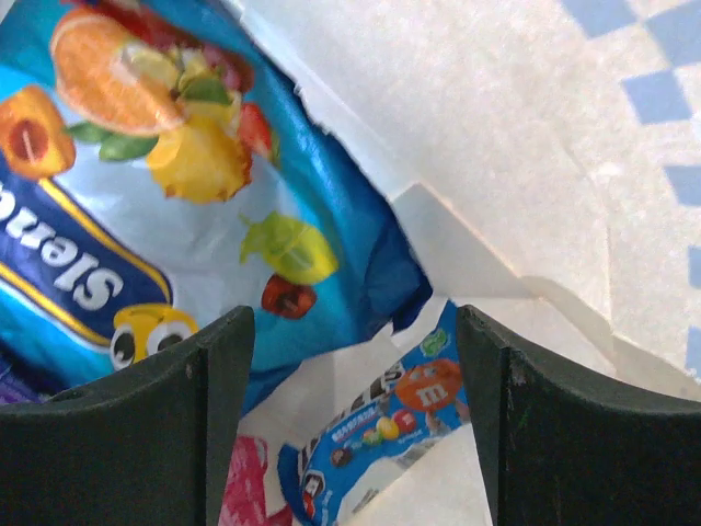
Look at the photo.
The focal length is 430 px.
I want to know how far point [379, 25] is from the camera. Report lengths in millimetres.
250
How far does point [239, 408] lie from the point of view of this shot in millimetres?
131
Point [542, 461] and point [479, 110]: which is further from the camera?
point [479, 110]
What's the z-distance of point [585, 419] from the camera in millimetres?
65
